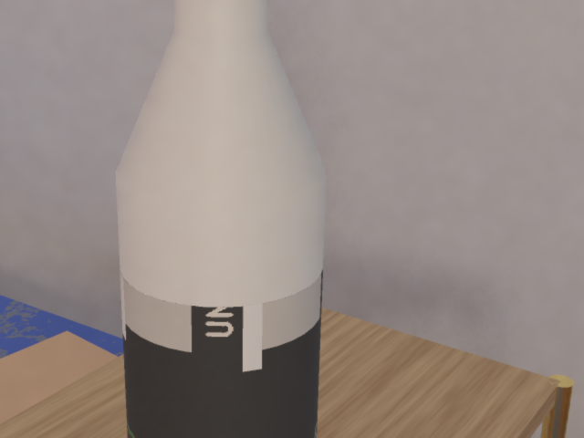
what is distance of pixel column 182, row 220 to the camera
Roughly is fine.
Looks like 305 millimetres.
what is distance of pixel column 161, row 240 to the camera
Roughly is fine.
Looks like 310 millimetres.
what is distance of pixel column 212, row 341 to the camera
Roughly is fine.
Looks like 319 millimetres.
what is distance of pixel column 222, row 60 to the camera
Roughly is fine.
Looks like 304 millimetres.
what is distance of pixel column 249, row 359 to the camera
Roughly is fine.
Looks like 323 millimetres.
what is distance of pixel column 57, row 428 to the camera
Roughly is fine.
Looks like 508 millimetres.
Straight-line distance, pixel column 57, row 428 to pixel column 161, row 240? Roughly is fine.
240 millimetres or so.
